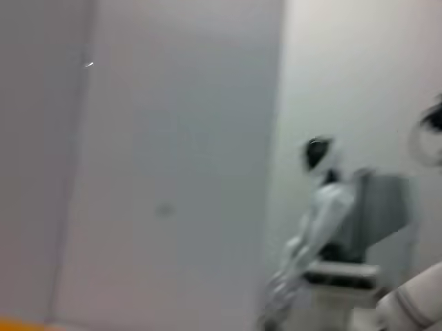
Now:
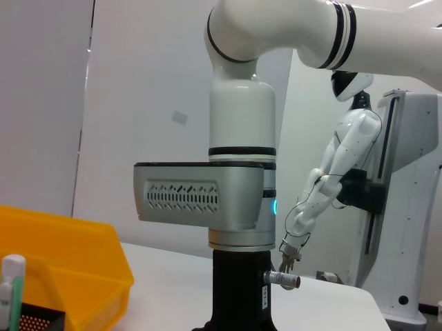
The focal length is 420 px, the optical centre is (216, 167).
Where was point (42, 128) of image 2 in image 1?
[26, 228]
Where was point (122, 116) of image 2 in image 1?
[106, 211]
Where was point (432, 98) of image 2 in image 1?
[399, 179]
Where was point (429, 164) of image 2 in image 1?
[400, 242]
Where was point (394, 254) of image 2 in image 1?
out of view
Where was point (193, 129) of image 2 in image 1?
[178, 224]
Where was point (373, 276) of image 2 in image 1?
out of view
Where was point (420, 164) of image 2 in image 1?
[392, 242]
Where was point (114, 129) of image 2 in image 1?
[97, 224]
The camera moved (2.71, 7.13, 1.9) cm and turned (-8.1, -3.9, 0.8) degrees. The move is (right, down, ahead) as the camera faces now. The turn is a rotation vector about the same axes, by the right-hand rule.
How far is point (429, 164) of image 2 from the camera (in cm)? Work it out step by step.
Same point in image 1: (400, 242)
Lens distortion: small
Without the rotation = (400, 242) rotated by (8.1, 3.9, -0.8) degrees = (433, 180)
Parallax in y = 180 - 164 = 16 px
Pixels from centre = 180 - 167 = 13 px
Depth = (focal length · move down - pixels from centre · move ahead) / parallax = (420 · 7.13 - 13 · 1.9) / 16 = (2994.6 - 24.7) / 16 = 2969.9 / 16 = 185.6 cm
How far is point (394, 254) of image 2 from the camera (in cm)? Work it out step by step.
Same point in image 1: out of view, so can't triangulate
Depth by eye ≈ 194.4 cm
